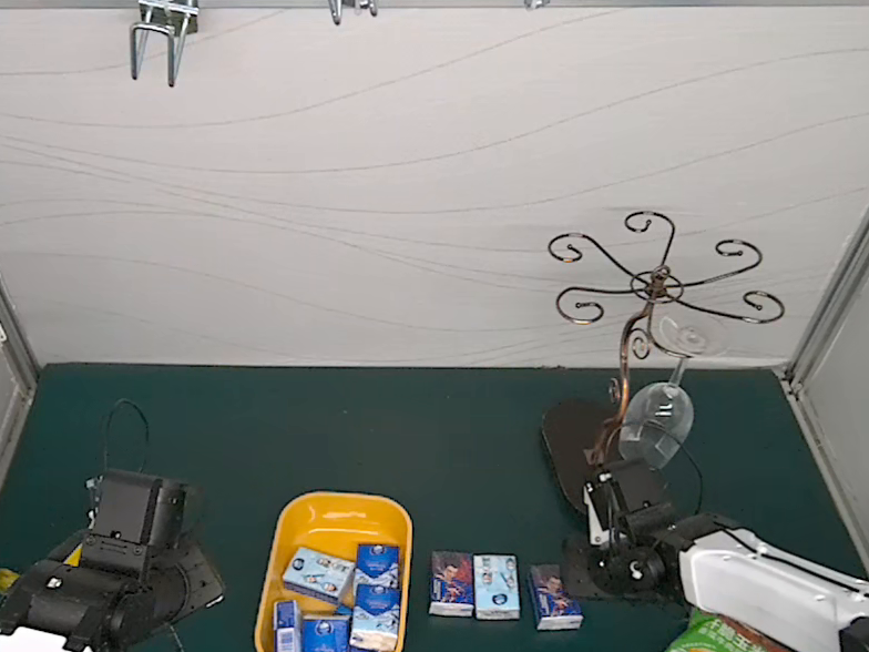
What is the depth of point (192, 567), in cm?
71.4
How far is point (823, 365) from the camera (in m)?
1.229
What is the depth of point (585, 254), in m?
0.912
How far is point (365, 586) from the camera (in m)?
0.952
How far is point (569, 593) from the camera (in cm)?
86.1
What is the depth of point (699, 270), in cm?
87.1
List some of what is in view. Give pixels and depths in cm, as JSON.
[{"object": "black metal glass stand", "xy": [581, 441], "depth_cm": 111.5}, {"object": "clear wine glass", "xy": [656, 426], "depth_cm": 90.7}, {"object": "blue Tempo tissue pack", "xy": [324, 641], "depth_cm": 90.0}]
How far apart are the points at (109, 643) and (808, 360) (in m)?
1.107
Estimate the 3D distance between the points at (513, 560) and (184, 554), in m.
0.437
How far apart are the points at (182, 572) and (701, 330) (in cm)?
54.8
